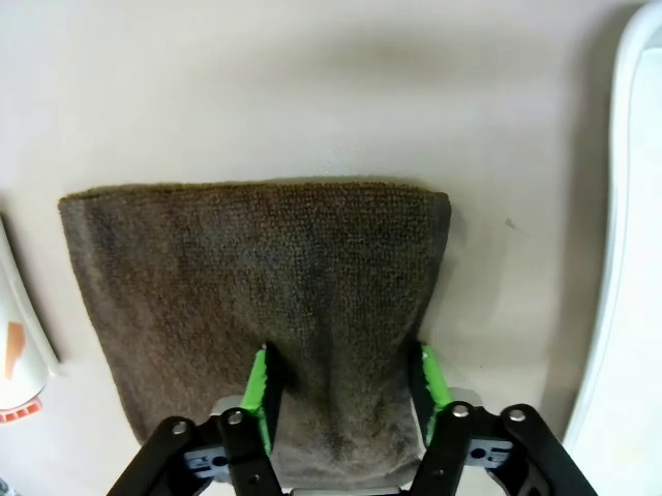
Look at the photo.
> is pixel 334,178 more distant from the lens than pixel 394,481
Nope.
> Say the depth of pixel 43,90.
About 0.129 m.
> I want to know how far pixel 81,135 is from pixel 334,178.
About 0.115 m.
